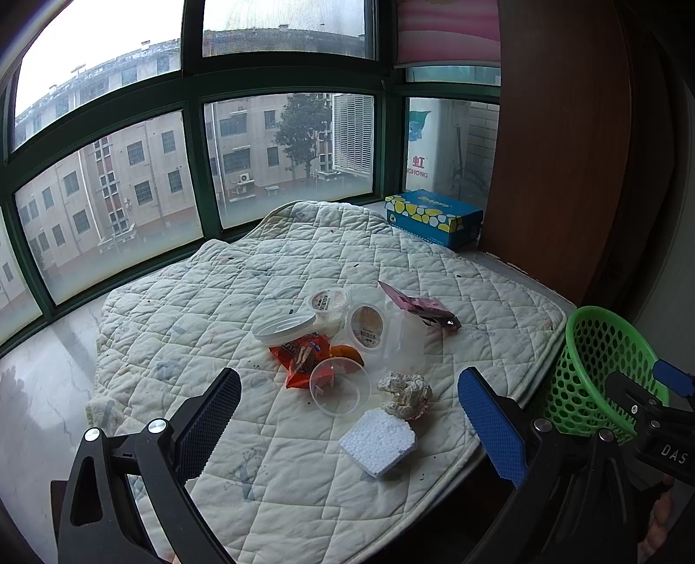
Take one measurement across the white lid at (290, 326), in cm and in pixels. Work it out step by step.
Physical span ≈ 8.4 cm
Endpoints: (255, 337), (315, 320)
Span in the image = √((315 − 255)² + (337 − 320)²) = 62 px
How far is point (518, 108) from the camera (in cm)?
36.2
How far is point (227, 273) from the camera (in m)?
0.53
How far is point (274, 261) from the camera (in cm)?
57.3
